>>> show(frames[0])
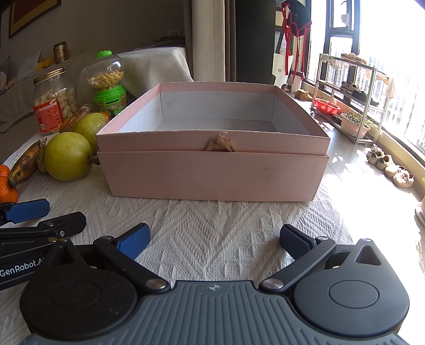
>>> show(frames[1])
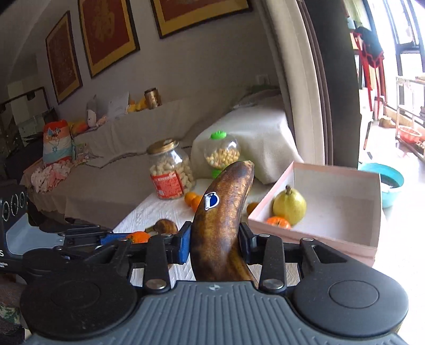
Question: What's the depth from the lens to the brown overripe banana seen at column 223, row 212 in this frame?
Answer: 11.8 cm

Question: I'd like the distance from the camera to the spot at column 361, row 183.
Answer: 30.9 cm

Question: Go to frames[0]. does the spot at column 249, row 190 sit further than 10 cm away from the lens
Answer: yep

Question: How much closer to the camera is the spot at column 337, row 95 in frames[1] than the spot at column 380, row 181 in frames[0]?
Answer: 29.4 cm

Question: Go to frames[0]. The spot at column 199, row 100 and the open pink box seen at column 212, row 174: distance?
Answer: 19.9 cm

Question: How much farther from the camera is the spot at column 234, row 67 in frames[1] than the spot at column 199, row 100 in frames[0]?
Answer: 84.4 cm

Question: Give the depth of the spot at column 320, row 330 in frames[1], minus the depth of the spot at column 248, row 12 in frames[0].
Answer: -64.3 cm

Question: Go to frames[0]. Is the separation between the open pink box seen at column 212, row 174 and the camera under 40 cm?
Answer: yep

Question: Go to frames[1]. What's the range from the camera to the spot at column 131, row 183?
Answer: 90.7 cm

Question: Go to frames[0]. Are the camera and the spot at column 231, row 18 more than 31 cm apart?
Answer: yep

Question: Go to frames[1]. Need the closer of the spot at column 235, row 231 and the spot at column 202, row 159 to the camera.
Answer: the spot at column 235, row 231

